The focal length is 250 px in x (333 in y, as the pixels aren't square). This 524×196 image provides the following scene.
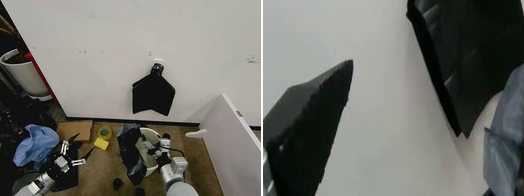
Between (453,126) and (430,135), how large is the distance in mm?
63

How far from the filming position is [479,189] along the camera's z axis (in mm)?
642

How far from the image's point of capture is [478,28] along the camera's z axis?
588 mm

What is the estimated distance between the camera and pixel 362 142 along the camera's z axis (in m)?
0.53

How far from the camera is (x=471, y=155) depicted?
0.63m

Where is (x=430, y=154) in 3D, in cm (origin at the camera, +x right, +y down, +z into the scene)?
(8.9, 9.9, 58.6)

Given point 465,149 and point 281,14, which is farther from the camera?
point 465,149

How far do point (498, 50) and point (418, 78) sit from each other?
0.22 meters

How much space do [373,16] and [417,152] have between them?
247 millimetres

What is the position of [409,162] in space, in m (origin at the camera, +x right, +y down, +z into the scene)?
(0.039, 0.107, 0.567)

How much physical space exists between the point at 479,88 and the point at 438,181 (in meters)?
0.20

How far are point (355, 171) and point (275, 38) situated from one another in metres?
0.24

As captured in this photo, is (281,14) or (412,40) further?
(412,40)

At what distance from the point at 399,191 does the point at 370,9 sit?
30.1 centimetres

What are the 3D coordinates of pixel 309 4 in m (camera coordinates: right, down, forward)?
(-0.156, -0.132, 0.485)

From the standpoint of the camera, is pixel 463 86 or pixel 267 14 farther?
pixel 463 86

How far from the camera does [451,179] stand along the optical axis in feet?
2.00

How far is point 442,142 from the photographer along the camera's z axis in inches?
23.57

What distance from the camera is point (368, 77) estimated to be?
53.0 centimetres

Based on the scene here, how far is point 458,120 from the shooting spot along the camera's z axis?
1.849ft

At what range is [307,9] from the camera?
19.07 inches
